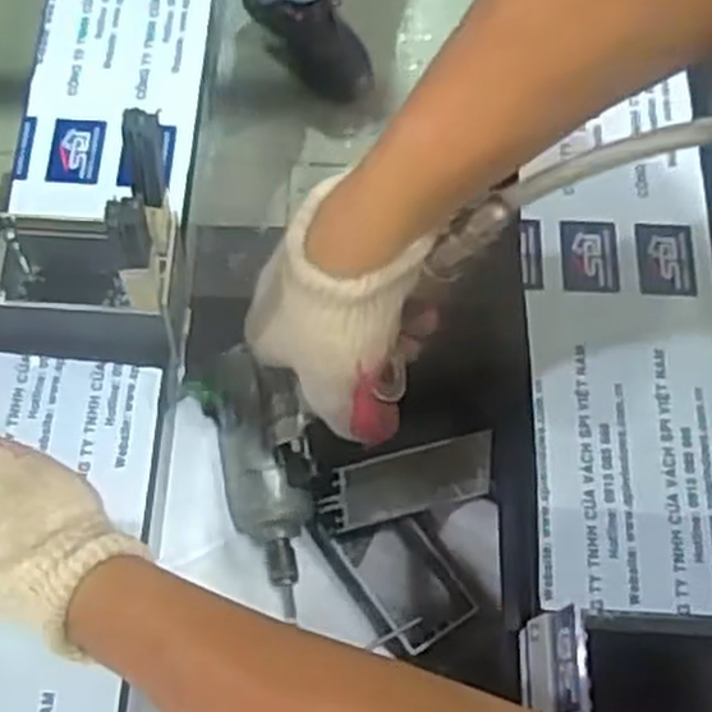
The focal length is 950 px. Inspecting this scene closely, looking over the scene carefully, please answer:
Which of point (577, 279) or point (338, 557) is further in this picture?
point (338, 557)

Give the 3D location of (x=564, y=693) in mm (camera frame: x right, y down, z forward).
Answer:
(86, 140, 393)

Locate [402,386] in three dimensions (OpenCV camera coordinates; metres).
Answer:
(0.022, 0.017, 0.490)

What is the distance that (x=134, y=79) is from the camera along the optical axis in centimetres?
56.1

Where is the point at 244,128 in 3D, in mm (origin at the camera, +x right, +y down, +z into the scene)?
(-187, -371, 1595)

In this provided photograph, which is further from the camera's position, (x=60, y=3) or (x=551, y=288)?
(x=60, y=3)

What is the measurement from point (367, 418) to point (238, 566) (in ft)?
0.450

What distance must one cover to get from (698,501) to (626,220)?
0.160 m

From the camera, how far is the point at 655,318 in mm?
521

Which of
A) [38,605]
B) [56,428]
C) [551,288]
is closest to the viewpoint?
[38,605]

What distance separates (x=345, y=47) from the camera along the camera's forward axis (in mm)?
1634

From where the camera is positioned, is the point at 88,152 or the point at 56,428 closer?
the point at 56,428

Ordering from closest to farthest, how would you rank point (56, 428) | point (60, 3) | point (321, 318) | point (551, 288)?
point (321, 318) → point (56, 428) → point (551, 288) → point (60, 3)

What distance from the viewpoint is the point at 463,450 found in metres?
0.606

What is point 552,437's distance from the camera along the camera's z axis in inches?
19.23

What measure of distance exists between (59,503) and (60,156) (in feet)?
0.801

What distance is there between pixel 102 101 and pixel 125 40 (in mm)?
49

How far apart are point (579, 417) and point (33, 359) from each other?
281mm

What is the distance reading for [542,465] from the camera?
48.1 centimetres

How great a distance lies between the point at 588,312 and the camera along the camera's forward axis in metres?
0.521

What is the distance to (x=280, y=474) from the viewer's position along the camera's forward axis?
0.547 m

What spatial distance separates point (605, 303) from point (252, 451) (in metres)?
0.206

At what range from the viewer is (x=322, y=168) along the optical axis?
5.234 feet
